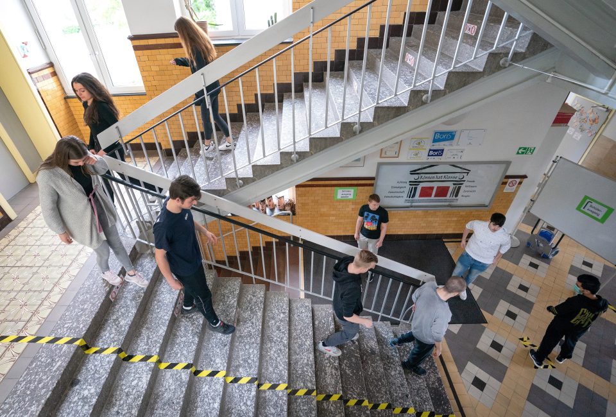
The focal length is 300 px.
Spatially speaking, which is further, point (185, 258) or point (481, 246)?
point (481, 246)

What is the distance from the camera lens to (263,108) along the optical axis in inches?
159

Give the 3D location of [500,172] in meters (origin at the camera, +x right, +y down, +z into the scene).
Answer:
(3.08, -0.57, 4.77)

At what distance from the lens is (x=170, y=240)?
6.99ft

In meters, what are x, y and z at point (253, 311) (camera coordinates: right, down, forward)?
(-0.56, 1.06, 3.06)

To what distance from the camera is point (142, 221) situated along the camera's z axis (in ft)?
9.64

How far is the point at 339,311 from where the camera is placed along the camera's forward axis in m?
2.80

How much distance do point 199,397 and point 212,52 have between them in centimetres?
319

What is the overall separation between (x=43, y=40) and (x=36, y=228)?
10.3 ft

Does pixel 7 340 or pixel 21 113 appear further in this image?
pixel 21 113

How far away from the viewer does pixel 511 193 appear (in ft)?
16.5

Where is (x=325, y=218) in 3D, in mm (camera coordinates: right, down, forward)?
(312, 176, 5266)

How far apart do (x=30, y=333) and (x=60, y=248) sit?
1.17 metres

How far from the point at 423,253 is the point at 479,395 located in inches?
90.9

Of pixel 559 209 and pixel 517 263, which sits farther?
pixel 517 263

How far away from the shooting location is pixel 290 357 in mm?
2941

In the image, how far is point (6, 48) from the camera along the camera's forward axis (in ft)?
13.6

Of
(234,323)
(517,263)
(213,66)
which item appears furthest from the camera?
(517,263)

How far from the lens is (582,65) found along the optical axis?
2.32m

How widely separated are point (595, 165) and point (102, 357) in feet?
24.6

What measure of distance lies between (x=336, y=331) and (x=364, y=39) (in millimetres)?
3701

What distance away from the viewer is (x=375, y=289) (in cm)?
459

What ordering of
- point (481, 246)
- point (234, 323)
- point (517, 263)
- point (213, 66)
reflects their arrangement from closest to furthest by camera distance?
point (213, 66) → point (234, 323) → point (481, 246) → point (517, 263)
